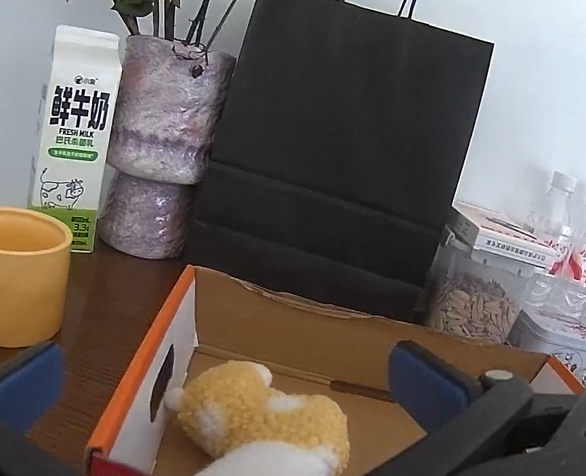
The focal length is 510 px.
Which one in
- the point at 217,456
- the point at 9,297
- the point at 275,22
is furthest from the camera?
the point at 275,22

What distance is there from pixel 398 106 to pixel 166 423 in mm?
369

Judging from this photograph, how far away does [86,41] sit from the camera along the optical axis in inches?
18.13

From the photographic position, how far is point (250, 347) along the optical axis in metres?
0.401

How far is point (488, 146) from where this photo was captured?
603 mm

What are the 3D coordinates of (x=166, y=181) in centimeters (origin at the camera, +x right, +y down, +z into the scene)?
(-13.3, -5.9, 52.4)

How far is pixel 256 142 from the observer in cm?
51.6

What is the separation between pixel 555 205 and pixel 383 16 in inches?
12.55

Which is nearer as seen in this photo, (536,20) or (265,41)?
(265,41)

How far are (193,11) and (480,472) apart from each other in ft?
2.004

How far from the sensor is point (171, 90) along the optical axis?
19.41 inches

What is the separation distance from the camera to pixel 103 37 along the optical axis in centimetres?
47.4

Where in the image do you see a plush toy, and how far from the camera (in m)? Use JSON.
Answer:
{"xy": [265, 420], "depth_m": 0.256}

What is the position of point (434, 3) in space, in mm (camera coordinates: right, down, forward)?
(182, -284, 566)

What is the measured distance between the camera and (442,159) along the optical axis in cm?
49.9

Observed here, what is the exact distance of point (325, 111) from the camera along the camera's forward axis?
50.5 cm

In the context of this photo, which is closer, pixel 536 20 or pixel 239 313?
pixel 239 313

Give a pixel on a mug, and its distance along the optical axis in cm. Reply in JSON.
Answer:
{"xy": [5, 287], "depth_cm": 29.9}
